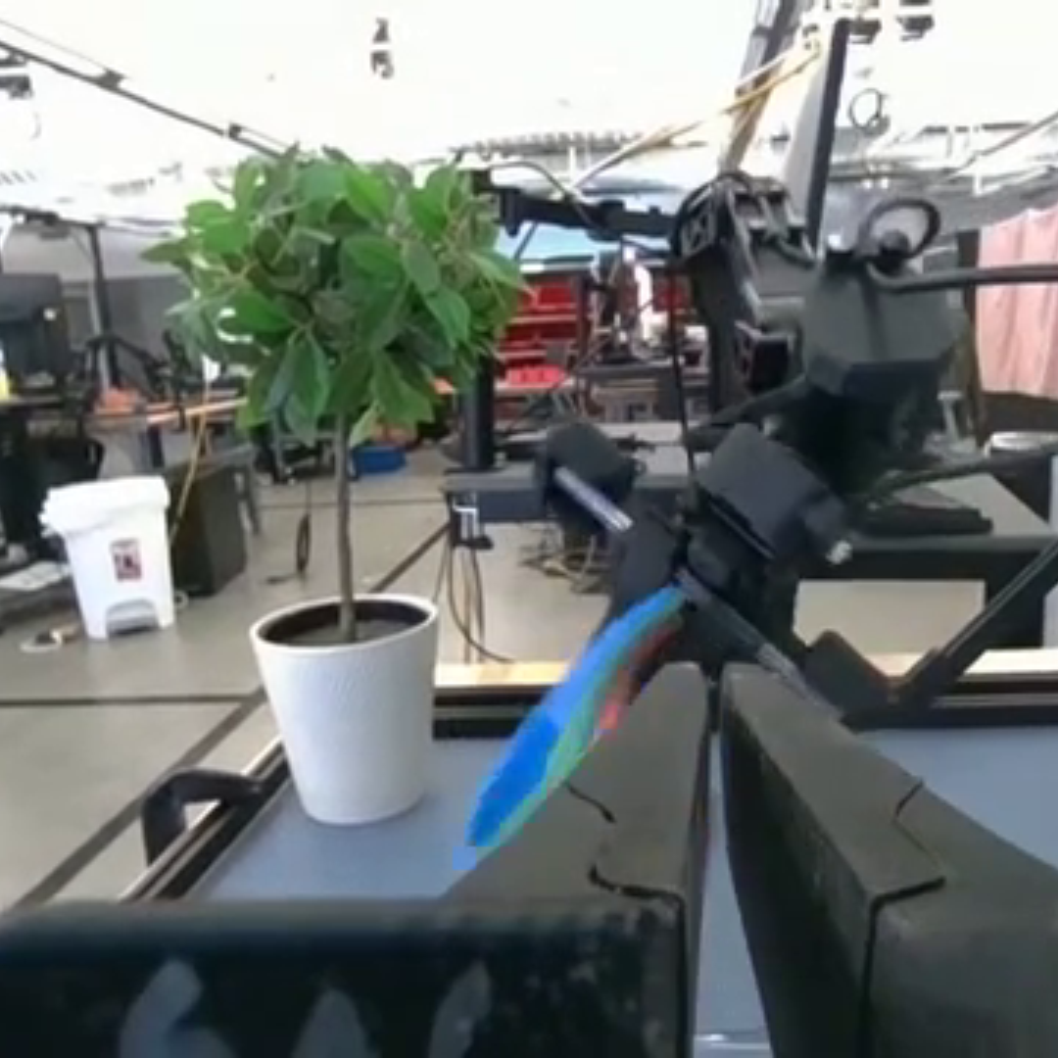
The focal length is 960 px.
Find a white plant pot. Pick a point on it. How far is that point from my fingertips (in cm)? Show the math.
Where the fingertips would meet: pixel (714, 704), depth ≈ 11.0 cm
White plant pot: pixel (354, 689), depth ≈ 63.6 cm
Forward = object depth - fingertip depth = 63.6 - 11.0 = 52.6 cm
Right of the fingertips ≈ -19.2 cm
Down from the fingertips ≈ 8.2 cm
Total distance = sqrt(forward^2 + right^2 + down^2) = sqrt(52.6^2 + (-19.2)^2 + 8.2^2) = 56.6 cm
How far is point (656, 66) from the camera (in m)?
3.855
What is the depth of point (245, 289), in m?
0.556
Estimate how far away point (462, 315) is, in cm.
56.1
